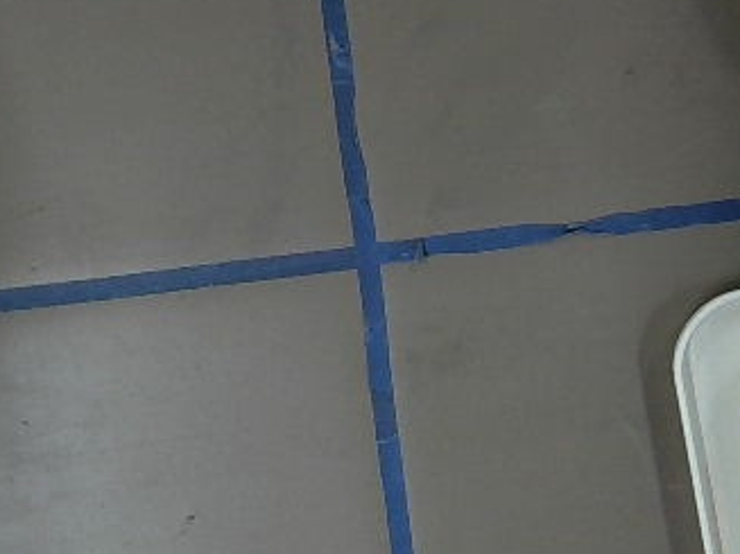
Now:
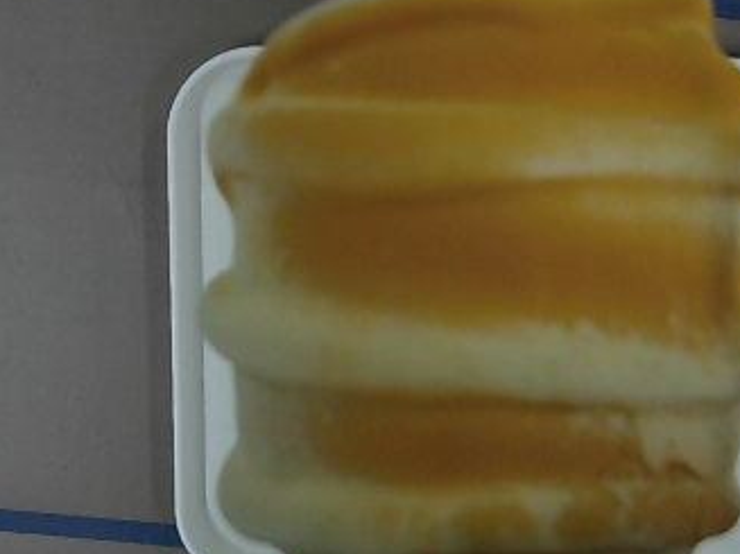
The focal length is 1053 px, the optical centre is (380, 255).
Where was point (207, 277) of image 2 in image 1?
[718, 488]
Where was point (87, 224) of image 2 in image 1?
[606, 466]
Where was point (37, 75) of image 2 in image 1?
[548, 353]
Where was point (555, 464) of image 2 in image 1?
out of view
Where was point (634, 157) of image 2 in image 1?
out of view
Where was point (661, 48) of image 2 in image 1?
out of view
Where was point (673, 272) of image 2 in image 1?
out of view
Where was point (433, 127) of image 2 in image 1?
out of view
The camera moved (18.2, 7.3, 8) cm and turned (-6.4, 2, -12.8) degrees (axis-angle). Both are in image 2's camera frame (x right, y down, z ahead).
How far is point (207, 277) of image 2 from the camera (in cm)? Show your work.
Same point in image 1: (718, 488)
Lens distortion: small
With the camera's turn undone = (718, 488) rotated by (6.4, -2, 12.8) degrees = (626, 429)
Disparity in x = 626 - 207 = 419 px
Pixels from centre = 626 - 380 = 246 px
Depth = (focal length × move right - pixels from centre × move ahead) / disparity = (1053 × 18.2 - 246 × 8) / 419 = (19164.6 - 1968) / 419 = 17196.6 / 419 = 41.0 cm
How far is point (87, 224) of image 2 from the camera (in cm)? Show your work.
Same point in image 1: (606, 466)
Lens distortion: small
With the camera's turn undone = (606, 466) rotated by (6.4, -2, 12.8) degrees = (526, 385)
Disparity in x = 526 - 87 = 439 px
Pixels from centre = 526 - 380 = 146 px
Depth = (focal length × move right - pixels from centre × move ahead) / disparity = (1053 × 18.2 - 146 × 8) / 439 = (19164.6 - 1168) / 439 = 17996.6 / 439 = 41.0 cm
